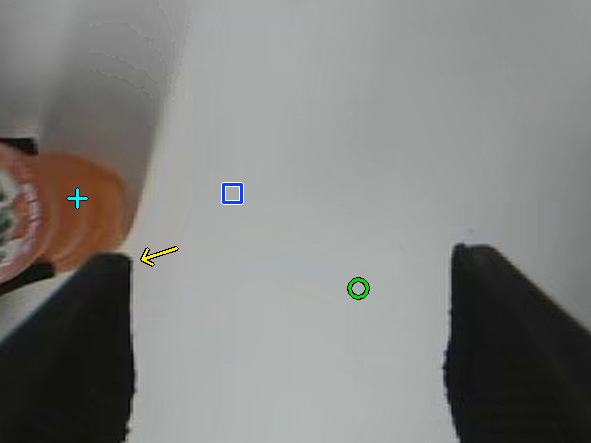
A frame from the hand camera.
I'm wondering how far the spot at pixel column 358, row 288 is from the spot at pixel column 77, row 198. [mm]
144 millimeters
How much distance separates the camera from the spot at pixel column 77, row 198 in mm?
339 millimeters
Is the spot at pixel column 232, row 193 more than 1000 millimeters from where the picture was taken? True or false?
false
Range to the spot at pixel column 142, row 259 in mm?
410 millimeters
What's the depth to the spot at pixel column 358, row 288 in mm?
396 millimeters
